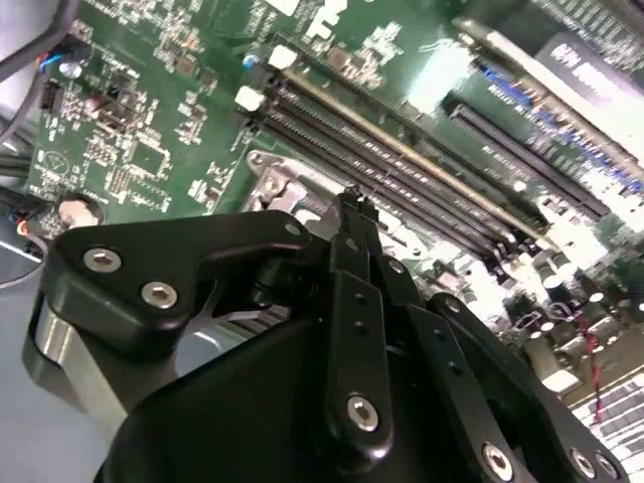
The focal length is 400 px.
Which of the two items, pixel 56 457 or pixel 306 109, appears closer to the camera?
pixel 306 109

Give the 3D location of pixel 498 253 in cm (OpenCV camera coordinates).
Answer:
(8.9, 0.7, 19.9)

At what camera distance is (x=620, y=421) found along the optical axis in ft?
0.636

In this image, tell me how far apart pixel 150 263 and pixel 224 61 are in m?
0.118

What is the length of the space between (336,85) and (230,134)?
0.056 m

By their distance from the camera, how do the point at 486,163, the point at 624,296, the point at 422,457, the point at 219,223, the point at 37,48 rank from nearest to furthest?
the point at 422,457
the point at 219,223
the point at 37,48
the point at 486,163
the point at 624,296

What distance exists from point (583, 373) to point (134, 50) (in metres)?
0.276

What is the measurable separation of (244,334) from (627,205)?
0.713 feet

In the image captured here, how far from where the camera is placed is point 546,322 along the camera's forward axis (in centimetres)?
21.6

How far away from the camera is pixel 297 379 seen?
7.3 cm

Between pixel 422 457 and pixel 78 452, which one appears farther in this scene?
pixel 78 452

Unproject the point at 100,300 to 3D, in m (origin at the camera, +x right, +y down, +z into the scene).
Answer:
(-0.037, 0.010, 0.066)

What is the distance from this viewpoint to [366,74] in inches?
6.43

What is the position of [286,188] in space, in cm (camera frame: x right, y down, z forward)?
(-1.6, -2.4, 18.6)

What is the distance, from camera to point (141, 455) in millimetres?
51

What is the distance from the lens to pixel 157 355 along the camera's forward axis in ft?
0.232

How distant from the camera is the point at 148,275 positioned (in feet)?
0.242

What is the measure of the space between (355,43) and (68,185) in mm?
160

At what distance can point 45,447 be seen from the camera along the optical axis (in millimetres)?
338

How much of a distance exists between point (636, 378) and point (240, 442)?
220 millimetres

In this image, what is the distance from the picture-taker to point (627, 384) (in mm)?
197

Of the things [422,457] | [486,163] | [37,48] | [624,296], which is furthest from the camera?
[624,296]
